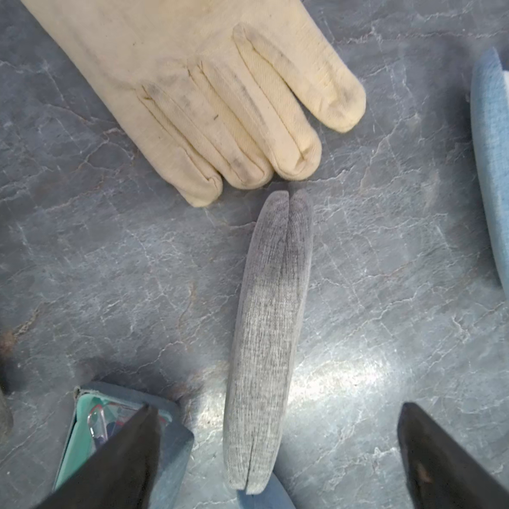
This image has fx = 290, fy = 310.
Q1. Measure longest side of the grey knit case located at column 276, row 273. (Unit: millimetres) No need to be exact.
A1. around 149 millimeters

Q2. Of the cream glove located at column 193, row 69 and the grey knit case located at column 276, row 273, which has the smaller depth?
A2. The grey knit case is in front.

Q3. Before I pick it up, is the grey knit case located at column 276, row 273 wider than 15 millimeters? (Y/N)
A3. Y.

